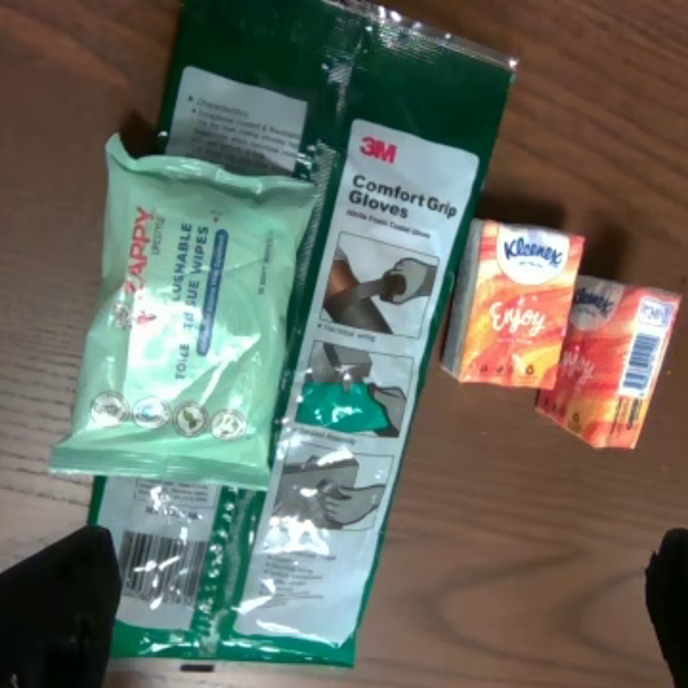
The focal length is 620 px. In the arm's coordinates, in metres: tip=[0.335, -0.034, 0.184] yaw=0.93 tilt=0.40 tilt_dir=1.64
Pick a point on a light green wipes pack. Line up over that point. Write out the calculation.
Light green wipes pack: pixel (207, 226)
Where the gripper would land: (256, 352)
Gap right in the picture ≈ -0.016 m
Gap up in the picture ≈ 0.049 m
Picture right, in the arm's axes = (cos(yaw), sin(yaw)) = (cos(0.93), sin(0.93)) = (0.598, 0.802)
Picture up, in the arm's axes = (-sin(yaw), cos(yaw)) = (-0.802, 0.598)
Move = gap right · picture right + gap up · picture up = -0.016 · (0.598, 0.802) + 0.049 · (-0.802, 0.598) = (-0.049, 0.016) m
New position = tip + move = (0.335, -0.034) + (-0.049, 0.016) = (0.286, -0.018) m
Distance to move = √((-0.049)² + 0.016²) = 0.052 m
Lined up before moving (within 0.02 m)? 0.052 ≥ 0.02, so no
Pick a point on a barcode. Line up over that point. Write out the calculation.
Barcode: pixel (159, 560)
Where the gripper would land: (256, 352)
Gap right in the picture ≈ -0.042 m
Gap up in the picture ≈ -0.096 m
Picture right, in the arm's axes = (cos(yaw), sin(yaw)) = (cos(0.93), sin(0.93)) = (0.598, 0.802)
Picture up, in the arm's axes = (-sin(yaw), cos(yaw)) = (-0.802, 0.598)
Move = gap right · picture right + gap up · picture up = -0.042 · (0.598, 0.802) + (-0.096) · (-0.802, 0.598) = (0.052, -0.091) m
New position = tip + move = (0.335, -0.034) + (0.052, -0.091) = (0.387, -0.125) m
Distance to move = √(0.052² + (-0.091)²) = 0.105 m
Lined up before moving (within 0.02 m)? 0.105 ≥ 0.02, so no
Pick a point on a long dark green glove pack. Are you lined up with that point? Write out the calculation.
Long dark green glove pack: pixel (325, 94)
Where the gripper would land: (256, 352)
Gap right in the picture ≈ 0.033 m
Gap up in the picture ≈ 0.101 m
Picture right, in the arm's axes = (cos(yaw), sin(yaw)) = (cos(0.93), sin(0.93)) = (0.598, 0.802)
Picture up, in the arm's axes = (-sin(yaw), cos(yaw)) = (-0.802, 0.598)
Move = gap right · picture right + gap up · picture up = 0.033 · (0.598, 0.802) + 0.101 · (-0.802, 0.598) = (-0.061, 0.087) m
New position = tip + move = (0.335, -0.034) + (-0.061, 0.087) = (0.274, 0.053) m
Distance to move = √((-0.061)² + 0.087²) = 0.106 m
Lined up (within 0.02 m)? 0.106 ≥ 0.02, so no
